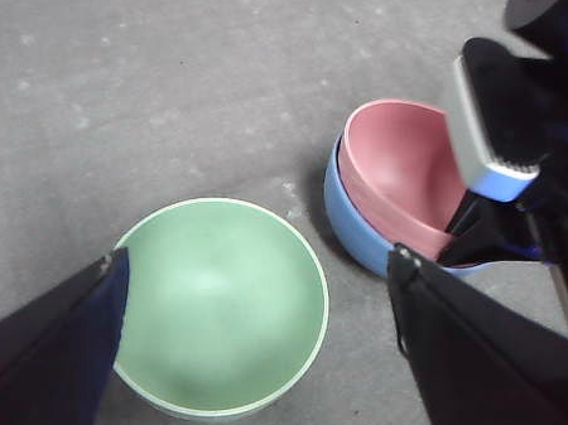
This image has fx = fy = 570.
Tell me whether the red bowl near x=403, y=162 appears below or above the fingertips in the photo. In the photo, the red bowl near x=403, y=162 is above the fingertips.
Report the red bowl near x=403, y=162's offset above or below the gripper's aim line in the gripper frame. You'd move 11.1 centimeters down.
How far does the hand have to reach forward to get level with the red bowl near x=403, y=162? 34.0 centimeters ahead.
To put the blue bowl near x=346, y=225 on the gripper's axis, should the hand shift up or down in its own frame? Go down.
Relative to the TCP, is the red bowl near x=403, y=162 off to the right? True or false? true
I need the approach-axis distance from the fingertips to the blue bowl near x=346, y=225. Estimated 26.1 centimeters.
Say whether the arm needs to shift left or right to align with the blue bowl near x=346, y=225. The answer is right.
